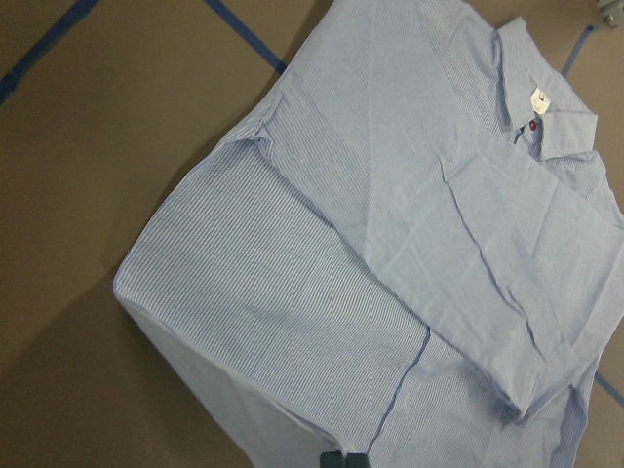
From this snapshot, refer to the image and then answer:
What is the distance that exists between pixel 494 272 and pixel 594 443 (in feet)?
0.94

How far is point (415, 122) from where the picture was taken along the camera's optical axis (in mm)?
434

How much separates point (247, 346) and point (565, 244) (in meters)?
0.40

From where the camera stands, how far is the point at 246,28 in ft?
1.18

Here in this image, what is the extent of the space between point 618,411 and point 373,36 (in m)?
0.57

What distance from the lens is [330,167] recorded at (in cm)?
38.5

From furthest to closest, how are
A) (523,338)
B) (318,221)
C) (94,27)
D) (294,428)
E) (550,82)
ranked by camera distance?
(550,82), (523,338), (318,221), (94,27), (294,428)

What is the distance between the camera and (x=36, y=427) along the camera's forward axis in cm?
29.1

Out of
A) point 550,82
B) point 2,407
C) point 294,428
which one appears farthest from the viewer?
point 550,82

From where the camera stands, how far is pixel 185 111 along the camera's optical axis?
0.34 metres

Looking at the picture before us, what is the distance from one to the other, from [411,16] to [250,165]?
0.749ft

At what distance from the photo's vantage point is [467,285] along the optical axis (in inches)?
18.04

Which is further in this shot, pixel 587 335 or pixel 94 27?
pixel 587 335

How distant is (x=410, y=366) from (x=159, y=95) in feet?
1.05

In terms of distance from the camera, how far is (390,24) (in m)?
0.42

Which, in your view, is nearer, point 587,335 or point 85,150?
point 85,150

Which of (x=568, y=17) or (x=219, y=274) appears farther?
(x=568, y=17)

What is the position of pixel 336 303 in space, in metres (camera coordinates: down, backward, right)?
(0.058, -0.392, 0.021)

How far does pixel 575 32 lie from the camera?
0.56 m

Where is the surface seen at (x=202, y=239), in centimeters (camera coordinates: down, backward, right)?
(0.2, -33.8, -8.2)

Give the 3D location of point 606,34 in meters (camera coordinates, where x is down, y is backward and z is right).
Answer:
(-0.263, -0.586, 0.383)

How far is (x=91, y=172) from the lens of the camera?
30.8 centimetres

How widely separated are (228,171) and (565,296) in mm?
426
